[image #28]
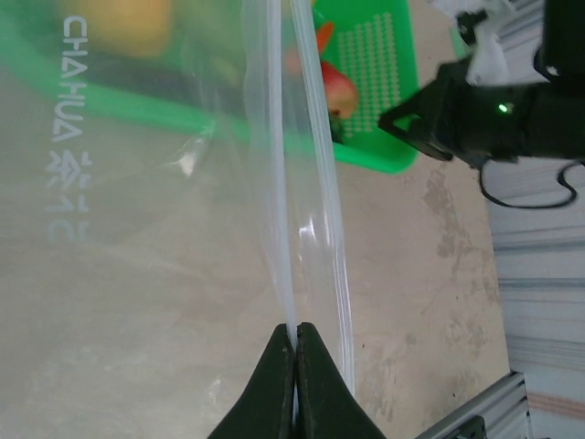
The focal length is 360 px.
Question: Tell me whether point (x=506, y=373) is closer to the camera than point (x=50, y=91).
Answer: no

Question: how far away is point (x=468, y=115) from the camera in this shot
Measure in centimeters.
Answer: about 28.2 centimeters

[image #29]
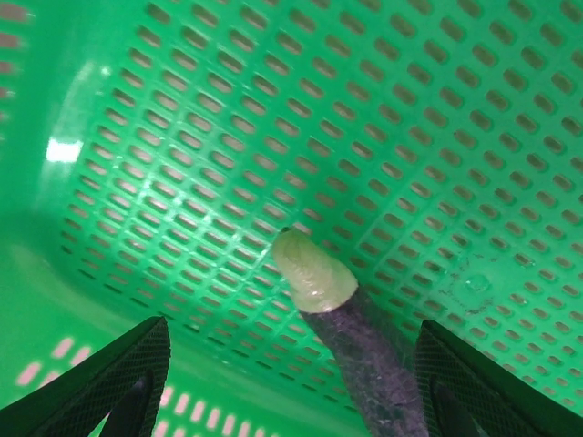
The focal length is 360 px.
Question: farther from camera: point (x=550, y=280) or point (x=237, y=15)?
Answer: point (x=550, y=280)

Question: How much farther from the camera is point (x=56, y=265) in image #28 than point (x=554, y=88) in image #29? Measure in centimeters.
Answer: 13.6 centimeters

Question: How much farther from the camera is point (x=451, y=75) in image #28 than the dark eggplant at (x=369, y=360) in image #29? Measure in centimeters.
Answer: 17.3 centimeters

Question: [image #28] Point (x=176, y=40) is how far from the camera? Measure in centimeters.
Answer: about 31.1 centimeters

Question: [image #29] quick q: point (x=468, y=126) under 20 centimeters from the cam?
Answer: yes

